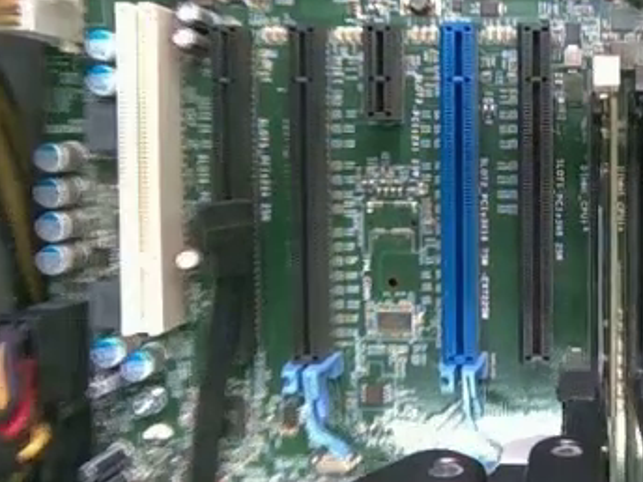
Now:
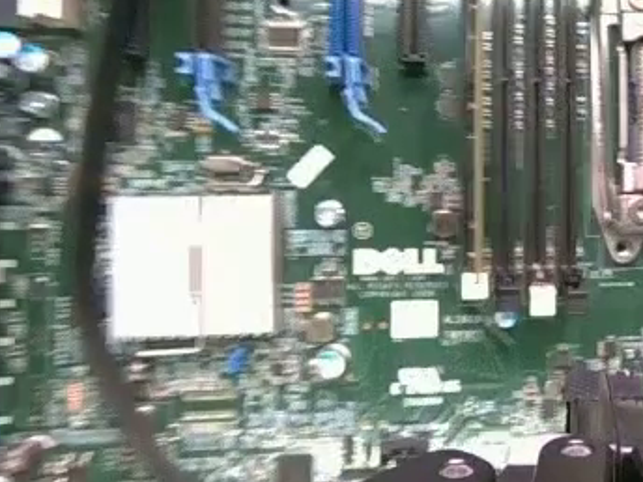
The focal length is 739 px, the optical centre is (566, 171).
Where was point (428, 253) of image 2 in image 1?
out of view
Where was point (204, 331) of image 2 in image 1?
out of view
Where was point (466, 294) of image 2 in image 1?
out of view
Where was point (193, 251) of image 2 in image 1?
out of view
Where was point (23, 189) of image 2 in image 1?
out of view
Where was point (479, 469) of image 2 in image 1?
on the gripper
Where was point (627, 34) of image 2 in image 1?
out of view
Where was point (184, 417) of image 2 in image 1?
out of view
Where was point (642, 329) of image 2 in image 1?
out of view
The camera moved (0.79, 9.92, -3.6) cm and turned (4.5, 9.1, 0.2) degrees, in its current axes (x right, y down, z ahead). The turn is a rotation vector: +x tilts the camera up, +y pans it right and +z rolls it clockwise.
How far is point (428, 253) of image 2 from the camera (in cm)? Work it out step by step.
Match in image 1: out of view, so can't triangulate
Depth ≈ 23.0 cm
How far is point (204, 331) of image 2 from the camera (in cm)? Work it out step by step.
Match in image 1: out of view, so can't triangulate
Depth ≈ 21.2 cm
